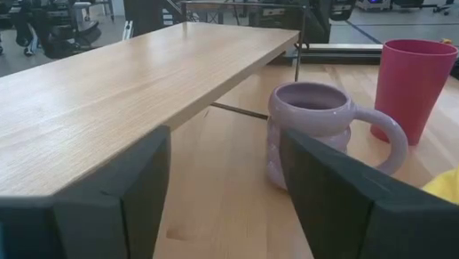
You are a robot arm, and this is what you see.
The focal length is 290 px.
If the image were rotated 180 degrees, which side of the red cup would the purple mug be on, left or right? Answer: Right
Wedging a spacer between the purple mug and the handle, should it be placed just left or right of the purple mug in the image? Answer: Right
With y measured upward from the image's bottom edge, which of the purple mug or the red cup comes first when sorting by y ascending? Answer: The purple mug
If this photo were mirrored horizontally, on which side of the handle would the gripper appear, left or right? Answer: Right
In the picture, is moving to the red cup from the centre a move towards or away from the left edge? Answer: Away from
